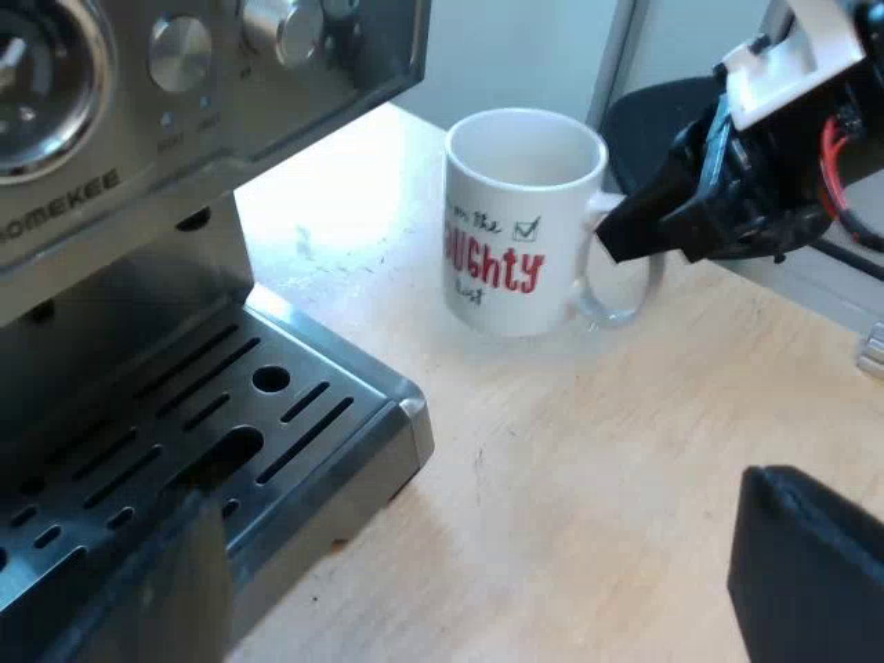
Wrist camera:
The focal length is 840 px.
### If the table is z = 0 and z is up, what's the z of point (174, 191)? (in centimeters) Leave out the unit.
23.8

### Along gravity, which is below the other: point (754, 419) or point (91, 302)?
point (754, 419)

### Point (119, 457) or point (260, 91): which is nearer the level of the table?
point (119, 457)

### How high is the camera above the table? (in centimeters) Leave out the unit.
38.1

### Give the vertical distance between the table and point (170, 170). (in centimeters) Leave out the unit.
24.5

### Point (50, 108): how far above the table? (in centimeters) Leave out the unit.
27.3

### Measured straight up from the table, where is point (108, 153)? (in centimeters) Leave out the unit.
25.8

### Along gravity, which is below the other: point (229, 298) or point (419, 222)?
point (419, 222)

